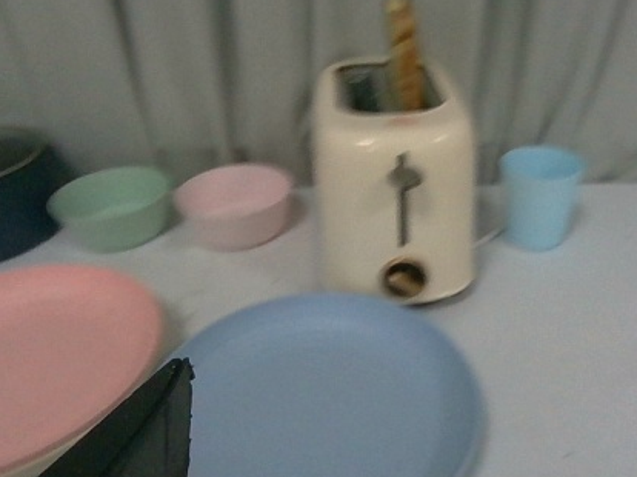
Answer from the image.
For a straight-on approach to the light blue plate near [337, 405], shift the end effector 1.2 inches to the left and 10.1 inches down.
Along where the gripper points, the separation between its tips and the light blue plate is 9.2 inches.
